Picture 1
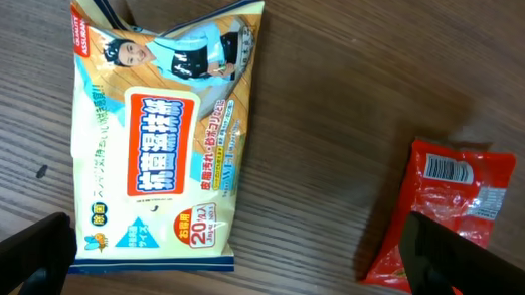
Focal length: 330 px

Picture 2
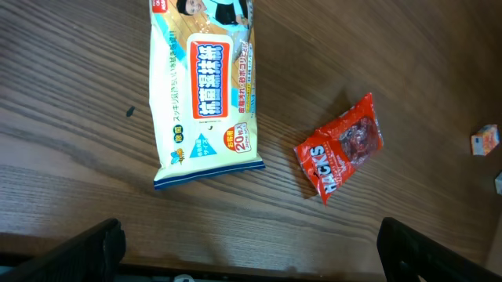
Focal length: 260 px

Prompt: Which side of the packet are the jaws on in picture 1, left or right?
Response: Right.

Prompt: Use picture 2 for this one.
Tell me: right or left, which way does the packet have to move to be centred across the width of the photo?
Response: Left.

